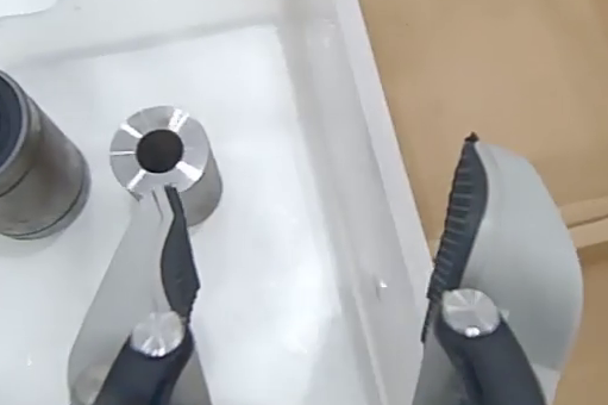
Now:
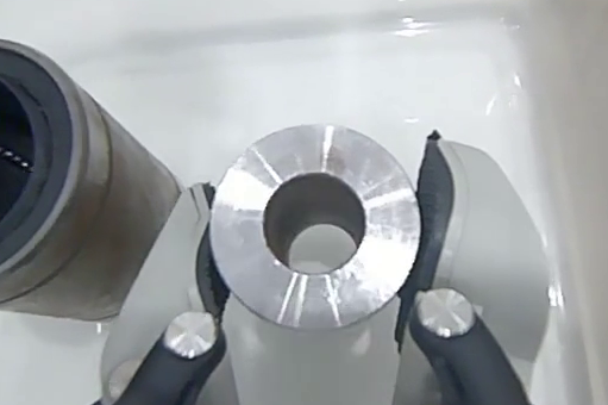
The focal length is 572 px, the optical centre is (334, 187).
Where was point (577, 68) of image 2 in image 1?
[305, 46]
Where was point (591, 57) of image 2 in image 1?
[307, 39]
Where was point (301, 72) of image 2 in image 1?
[146, 68]
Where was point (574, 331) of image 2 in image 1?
[326, 196]
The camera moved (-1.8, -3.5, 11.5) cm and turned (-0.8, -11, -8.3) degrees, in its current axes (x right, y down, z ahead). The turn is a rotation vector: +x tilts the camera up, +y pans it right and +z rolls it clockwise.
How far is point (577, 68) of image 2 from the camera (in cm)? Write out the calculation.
Same point in image 1: (305, 46)
Lens distortion: small
Without the rotation = (305, 46) rotated by (0.8, 11, 8.3) degrees = (437, 41)
Disparity in x = 437 − 577 = -140 px
Pixels from centre = 437 − 334 = 103 px
Depth = (focal length × move right − pixels from centre × move ahead) ÷ disparity = (572 × (-1.8) − 103 × 11.5) ÷ (-140) = (-1029.6 − 1184.5) ÷ (-140) = -2214.1 ÷ (-140) = 15.8 cm
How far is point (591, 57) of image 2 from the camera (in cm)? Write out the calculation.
Same point in image 1: (307, 39)
Lens distortion: too large to triangulate
Estimated depth ≈ 14.1 cm
